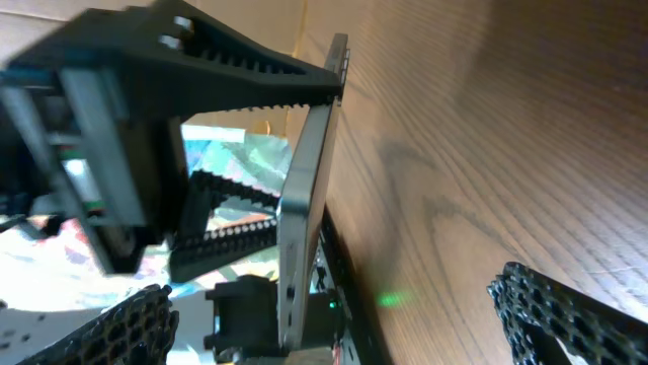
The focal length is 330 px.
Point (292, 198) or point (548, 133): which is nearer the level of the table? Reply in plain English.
It's point (548, 133).
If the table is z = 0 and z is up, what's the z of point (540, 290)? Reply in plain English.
Its height is 4.0 in.
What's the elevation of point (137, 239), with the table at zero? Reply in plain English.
Its height is 8.1 in.
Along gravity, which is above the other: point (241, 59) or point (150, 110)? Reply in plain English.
It's point (150, 110).
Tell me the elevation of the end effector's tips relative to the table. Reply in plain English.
The drop is 5.6 in.
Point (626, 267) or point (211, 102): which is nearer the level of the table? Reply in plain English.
It's point (626, 267).
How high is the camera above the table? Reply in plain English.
It's 6.8 in up.
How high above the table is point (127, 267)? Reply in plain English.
Its height is 8.2 in.
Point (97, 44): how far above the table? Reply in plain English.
Its height is 8.0 in.
